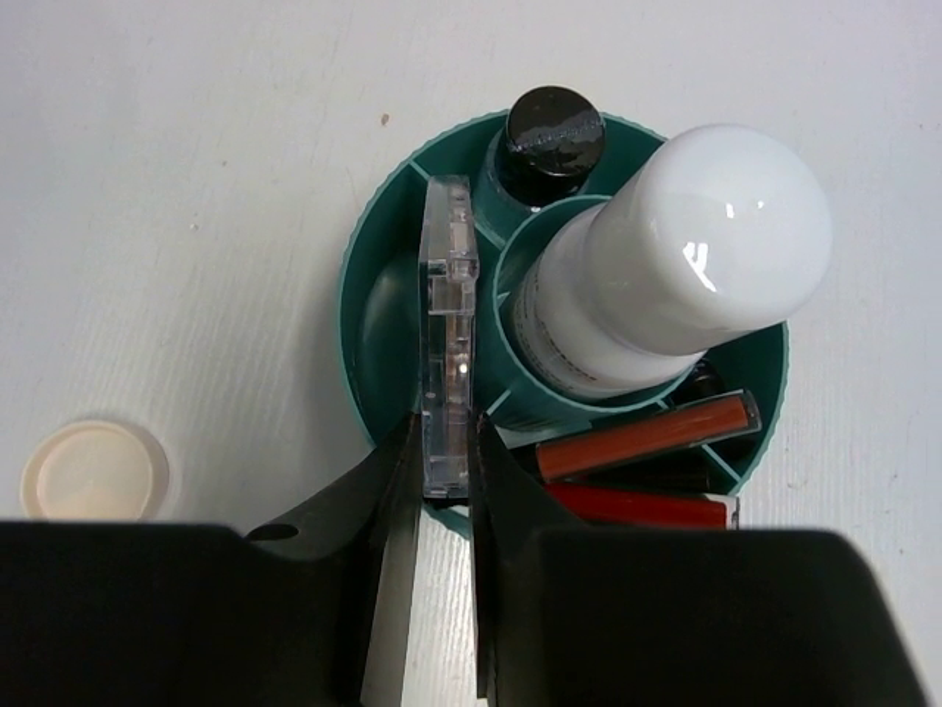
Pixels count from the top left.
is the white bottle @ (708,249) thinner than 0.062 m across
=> Yes
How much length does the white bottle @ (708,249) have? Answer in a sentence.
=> At its longest, the white bottle @ (708,249) measures roughly 0.074 m.
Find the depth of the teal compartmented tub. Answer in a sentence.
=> From where the picture was taken, the teal compartmented tub is about 0.219 m away.
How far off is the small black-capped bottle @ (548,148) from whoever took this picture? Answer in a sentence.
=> The small black-capped bottle @ (548,148) is at a depth of 0.162 m.
